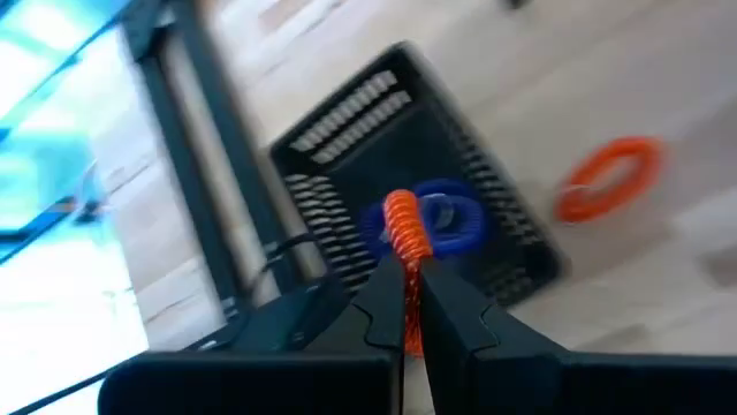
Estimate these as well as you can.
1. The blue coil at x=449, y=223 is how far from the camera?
approx. 24 cm
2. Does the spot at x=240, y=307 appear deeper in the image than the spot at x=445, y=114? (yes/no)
yes
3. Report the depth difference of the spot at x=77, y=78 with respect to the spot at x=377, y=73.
approx. 19 cm
